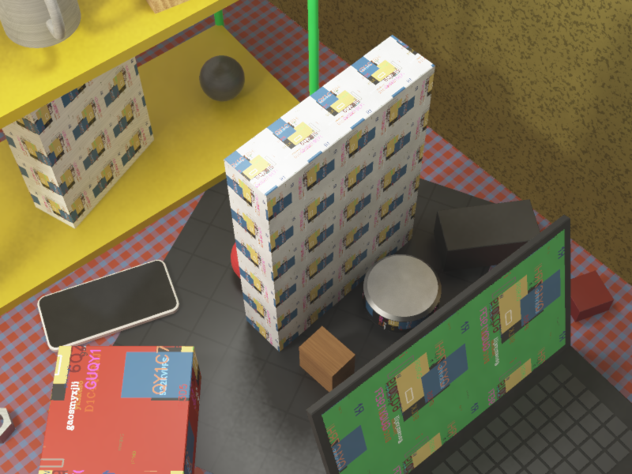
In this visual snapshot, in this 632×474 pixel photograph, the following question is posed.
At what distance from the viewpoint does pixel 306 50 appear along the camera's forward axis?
131.2 centimetres

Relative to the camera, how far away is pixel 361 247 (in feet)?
3.45

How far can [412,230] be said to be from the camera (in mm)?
1157

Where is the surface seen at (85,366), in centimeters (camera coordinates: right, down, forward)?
(-22.9, 12.8, 98.4)

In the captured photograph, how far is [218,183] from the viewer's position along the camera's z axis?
3.920 feet

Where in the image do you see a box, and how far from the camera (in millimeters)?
(329, 189), 906 millimeters

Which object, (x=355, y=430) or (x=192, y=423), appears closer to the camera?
(x=355, y=430)

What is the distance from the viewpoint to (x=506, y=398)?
40.49 inches

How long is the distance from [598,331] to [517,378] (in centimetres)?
12.7

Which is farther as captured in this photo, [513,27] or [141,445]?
[513,27]

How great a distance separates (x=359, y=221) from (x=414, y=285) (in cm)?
11.8

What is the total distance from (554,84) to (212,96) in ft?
1.53

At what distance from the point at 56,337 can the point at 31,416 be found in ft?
0.29

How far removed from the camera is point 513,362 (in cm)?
99.9

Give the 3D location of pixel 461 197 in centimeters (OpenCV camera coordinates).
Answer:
(17.4, -4.8, 118.2)

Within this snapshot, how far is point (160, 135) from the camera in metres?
1.22

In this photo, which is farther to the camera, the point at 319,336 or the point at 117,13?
the point at 319,336

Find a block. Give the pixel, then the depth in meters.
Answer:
(588, 296), 1.079 meters

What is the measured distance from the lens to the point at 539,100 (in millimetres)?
1385
